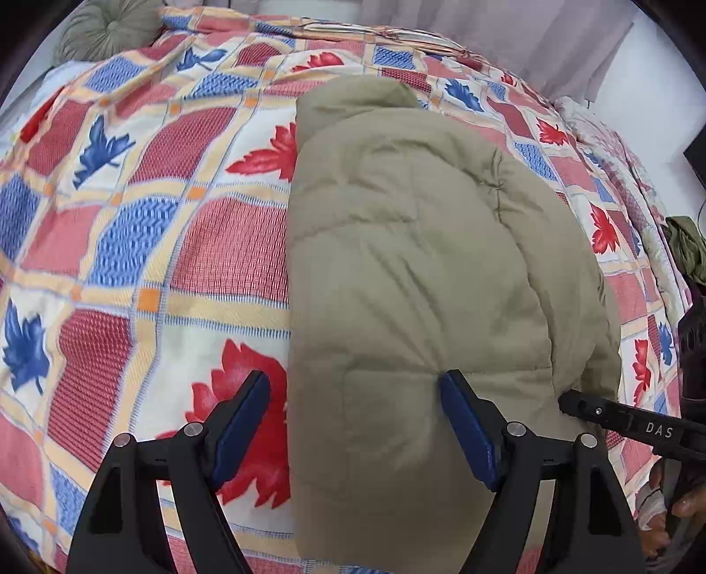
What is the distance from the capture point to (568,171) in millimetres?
424

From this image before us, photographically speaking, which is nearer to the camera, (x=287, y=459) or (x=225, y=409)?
(x=225, y=409)

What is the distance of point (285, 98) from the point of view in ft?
0.973

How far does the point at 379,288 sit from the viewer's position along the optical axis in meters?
0.119

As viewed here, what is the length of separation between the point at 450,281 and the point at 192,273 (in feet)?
0.626

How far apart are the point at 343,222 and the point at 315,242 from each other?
17mm

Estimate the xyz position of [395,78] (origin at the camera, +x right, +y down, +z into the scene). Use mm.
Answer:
(69, -389, 352)

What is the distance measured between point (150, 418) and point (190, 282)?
11.3 cm

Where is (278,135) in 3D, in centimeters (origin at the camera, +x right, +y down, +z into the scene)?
(-9.5, -20.5, 28.0)

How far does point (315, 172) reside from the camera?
0.150 meters

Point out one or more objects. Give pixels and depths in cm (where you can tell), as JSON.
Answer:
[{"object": "dark green cloth", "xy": [688, 251]}, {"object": "patchwork bedspread", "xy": [146, 230], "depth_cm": 19.4}, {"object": "floral blanket", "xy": [618, 146]}, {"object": "olive puffer jacket", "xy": [419, 264], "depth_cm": 12.3}, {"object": "round green cushion", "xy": [105, 31]}]

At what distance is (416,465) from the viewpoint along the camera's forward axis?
0.099m

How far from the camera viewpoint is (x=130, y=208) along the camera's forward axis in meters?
0.201

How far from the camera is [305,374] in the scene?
0.115 m

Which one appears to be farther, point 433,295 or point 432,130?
point 432,130

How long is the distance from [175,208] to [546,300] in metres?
0.306

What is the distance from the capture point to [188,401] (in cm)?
16.3

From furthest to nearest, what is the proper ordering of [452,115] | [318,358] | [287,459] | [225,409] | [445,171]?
[452,115] → [287,459] → [445,171] → [318,358] → [225,409]
